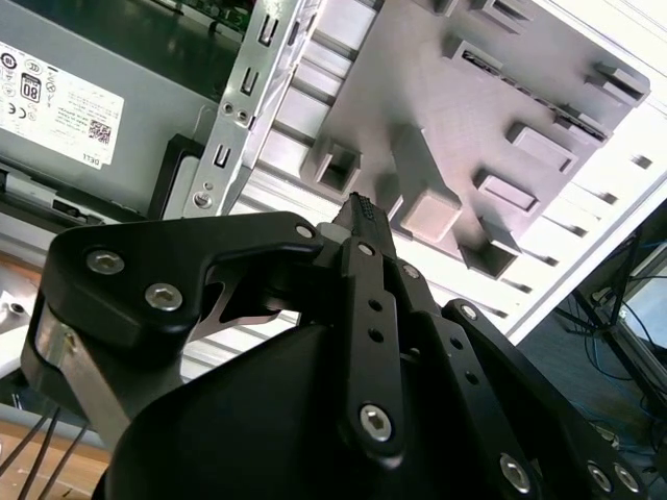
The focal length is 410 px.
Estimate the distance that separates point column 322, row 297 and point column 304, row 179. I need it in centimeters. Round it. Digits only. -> 28
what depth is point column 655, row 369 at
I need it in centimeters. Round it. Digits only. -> 109
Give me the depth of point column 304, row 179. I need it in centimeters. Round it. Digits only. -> 38
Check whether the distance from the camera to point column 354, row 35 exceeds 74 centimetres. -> nope
